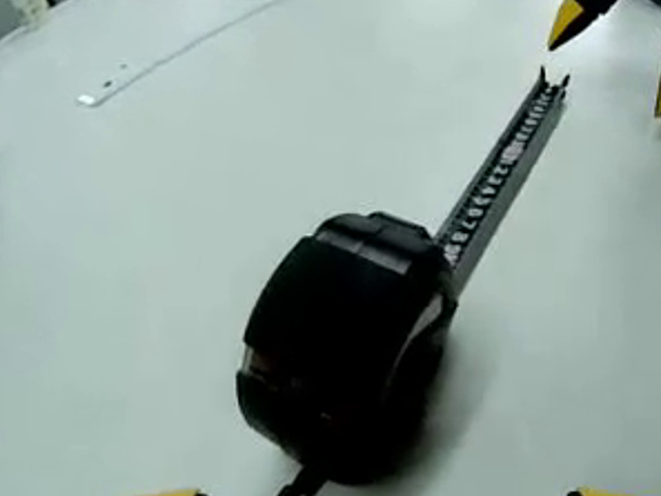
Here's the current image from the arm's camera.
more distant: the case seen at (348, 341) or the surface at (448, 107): the surface at (448, 107)
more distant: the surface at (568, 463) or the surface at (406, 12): the surface at (406, 12)
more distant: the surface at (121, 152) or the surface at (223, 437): the surface at (121, 152)
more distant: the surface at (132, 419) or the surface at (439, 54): the surface at (439, 54)
